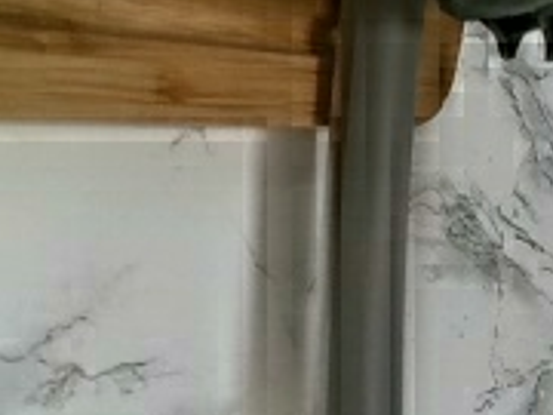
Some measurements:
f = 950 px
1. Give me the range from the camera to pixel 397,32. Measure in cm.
18.7 centimeters
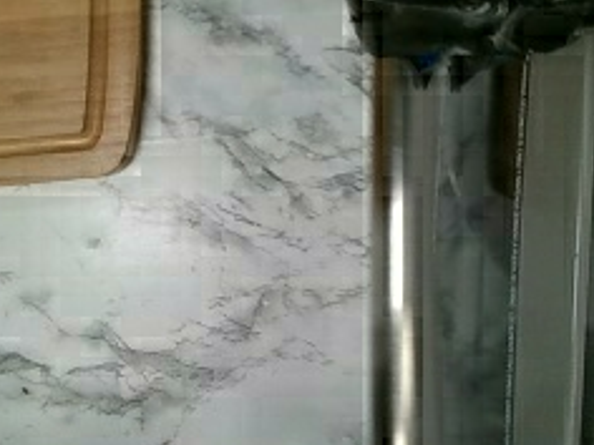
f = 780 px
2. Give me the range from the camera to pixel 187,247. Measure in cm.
42.6 centimeters
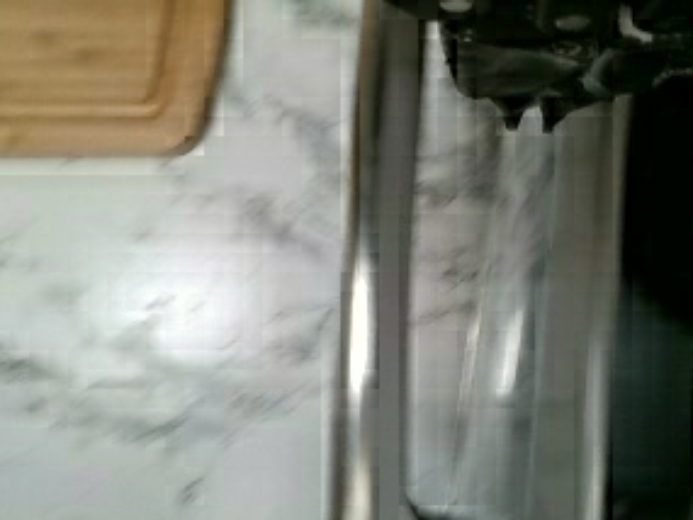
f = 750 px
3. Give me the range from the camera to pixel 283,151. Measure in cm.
37.2 centimeters
